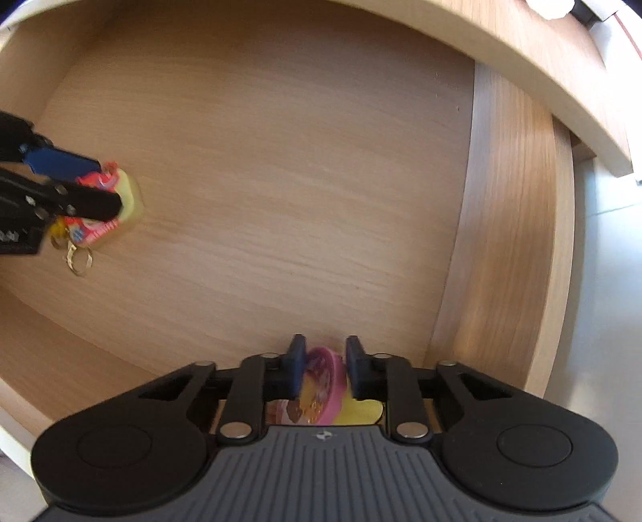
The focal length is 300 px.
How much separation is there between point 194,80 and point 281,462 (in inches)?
8.39

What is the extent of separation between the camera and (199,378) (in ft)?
0.255

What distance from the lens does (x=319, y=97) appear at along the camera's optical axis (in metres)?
0.170

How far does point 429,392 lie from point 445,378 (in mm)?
11

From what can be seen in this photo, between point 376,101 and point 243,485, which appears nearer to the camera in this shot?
point 243,485

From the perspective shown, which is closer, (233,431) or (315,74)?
(233,431)

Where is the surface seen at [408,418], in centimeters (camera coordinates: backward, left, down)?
(-6.1, -1.9, 3.3)

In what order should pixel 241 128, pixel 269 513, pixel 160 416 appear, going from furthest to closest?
pixel 241 128 > pixel 160 416 > pixel 269 513

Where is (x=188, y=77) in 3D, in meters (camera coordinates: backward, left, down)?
(-0.161, 0.092, -0.130)

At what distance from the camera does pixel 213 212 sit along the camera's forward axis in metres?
0.165

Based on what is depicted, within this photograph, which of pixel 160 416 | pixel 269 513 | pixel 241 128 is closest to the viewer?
pixel 269 513

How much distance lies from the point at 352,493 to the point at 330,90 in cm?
19.9

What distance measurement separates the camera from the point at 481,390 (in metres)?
0.075

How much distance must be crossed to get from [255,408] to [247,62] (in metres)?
0.201

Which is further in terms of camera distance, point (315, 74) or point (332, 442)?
point (315, 74)

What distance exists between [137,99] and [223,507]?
0.228m

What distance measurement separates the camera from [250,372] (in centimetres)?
8.3

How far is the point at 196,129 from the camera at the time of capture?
0.535 ft

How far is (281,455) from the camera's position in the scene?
50 mm

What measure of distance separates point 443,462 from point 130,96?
9.88 inches

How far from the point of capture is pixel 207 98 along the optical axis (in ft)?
0.535

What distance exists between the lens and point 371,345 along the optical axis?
0.176m

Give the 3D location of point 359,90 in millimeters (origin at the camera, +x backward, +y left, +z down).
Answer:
(-172, -23, -116)
